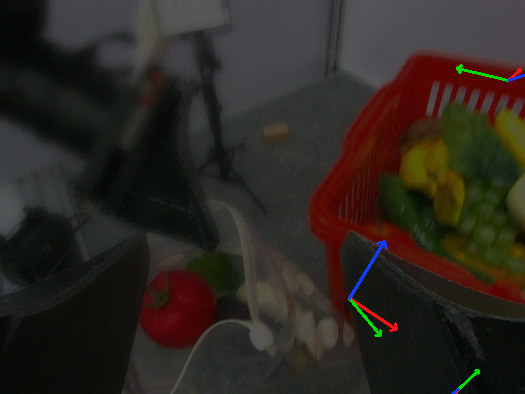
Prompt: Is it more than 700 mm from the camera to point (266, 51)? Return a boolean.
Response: True

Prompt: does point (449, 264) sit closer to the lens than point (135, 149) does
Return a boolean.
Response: False

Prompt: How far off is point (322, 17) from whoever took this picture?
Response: 872 mm

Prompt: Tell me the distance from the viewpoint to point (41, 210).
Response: 426 mm

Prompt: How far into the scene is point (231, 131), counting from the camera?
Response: 764 mm

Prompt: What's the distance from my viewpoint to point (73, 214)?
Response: 620 mm

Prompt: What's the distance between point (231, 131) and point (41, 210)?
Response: 426 mm

